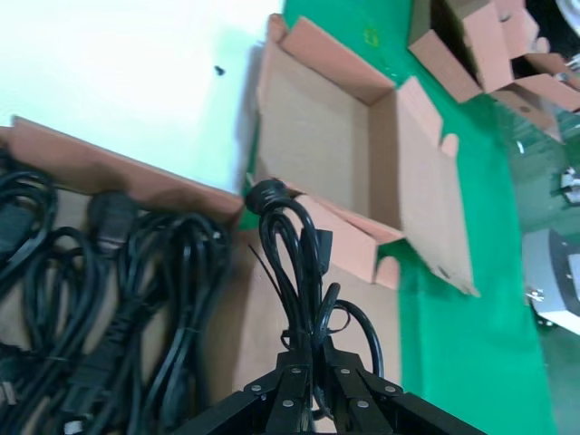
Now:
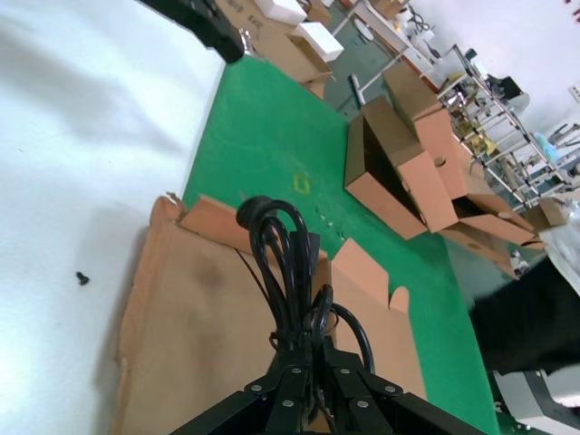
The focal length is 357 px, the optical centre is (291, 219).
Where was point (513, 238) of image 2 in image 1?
[564, 103]
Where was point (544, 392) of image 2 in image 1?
[571, 292]
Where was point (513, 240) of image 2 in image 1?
[563, 105]
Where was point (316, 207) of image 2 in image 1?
[383, 58]
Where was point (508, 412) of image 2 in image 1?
[532, 308]
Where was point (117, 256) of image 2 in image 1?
[238, 62]
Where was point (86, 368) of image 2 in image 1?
[229, 127]
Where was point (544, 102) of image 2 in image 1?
out of view
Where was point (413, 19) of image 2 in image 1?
out of view
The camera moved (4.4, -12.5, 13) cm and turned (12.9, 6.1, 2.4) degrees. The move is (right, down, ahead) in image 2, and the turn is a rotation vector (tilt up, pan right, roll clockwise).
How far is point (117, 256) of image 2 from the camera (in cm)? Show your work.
Same point in image 1: (238, 62)
Lens distortion: small
Without the rotation = (238, 62) rotated by (-12.9, -6.1, -2.4) degrees = (199, 151)
Disparity in y = 151 - 256 = -105 px
Pixels from centre = 151 - 219 = -68 px
Depth = (focal length * move down - pixels from centre * move ahead) / disparity = (357 * (-12.5) - (-68) * 13) / (-105) = (-4462.5 - (-884)) / (-105) = -3578.5 / (-105) = 34.1 cm
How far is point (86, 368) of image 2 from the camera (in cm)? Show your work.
Same point in image 1: (229, 127)
Lens distortion: small
Without the rotation = (229, 127) rotated by (-12.9, -6.1, -2.4) degrees = (189, 212)
Disparity in y = 212 - 368 = -156 px
Pixels from centre = 212 - 219 = -7 px
Depth = (focal length * move down - pixels from centre * move ahead) / disparity = (357 * (-12.5) - (-7) * 13) / (-156) = (-4462.5 - (-91)) / (-156) = -4371.5 / (-156) = 28.0 cm
